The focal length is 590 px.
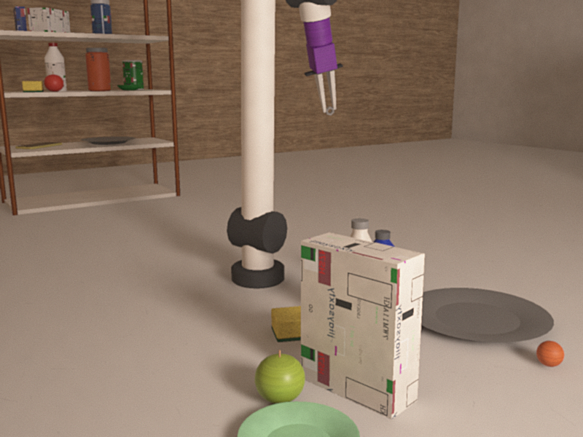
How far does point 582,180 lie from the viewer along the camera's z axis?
2543mm

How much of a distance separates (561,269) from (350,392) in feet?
2.61

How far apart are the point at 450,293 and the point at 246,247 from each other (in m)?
0.43

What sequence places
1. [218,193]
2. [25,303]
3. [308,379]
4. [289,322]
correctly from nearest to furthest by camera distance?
[308,379] < [289,322] < [25,303] < [218,193]

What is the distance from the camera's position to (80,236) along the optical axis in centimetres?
168.1

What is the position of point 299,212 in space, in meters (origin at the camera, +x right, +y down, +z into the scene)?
(0.028, -0.021, 1.971)

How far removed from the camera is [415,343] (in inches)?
31.03

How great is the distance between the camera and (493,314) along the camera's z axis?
1.11 meters

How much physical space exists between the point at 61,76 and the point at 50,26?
198 millimetres

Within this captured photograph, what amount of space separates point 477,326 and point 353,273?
39.2 centimetres

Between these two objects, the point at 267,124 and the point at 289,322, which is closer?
the point at 289,322

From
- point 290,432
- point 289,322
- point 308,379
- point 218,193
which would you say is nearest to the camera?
point 290,432

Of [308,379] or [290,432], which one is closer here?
[290,432]

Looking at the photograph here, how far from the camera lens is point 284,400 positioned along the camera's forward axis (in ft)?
2.60

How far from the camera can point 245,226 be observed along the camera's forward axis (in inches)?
49.12

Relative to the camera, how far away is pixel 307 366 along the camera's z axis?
0.87 metres

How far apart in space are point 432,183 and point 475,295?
137.2cm

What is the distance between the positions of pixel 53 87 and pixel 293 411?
1.62m

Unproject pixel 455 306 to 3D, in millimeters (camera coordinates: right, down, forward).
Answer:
(317, 171, 1143)

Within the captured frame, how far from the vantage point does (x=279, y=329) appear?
0.99 m

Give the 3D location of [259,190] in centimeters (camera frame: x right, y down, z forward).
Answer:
(-6.6, -5.8, 123.4)

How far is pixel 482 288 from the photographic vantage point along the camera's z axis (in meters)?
1.25
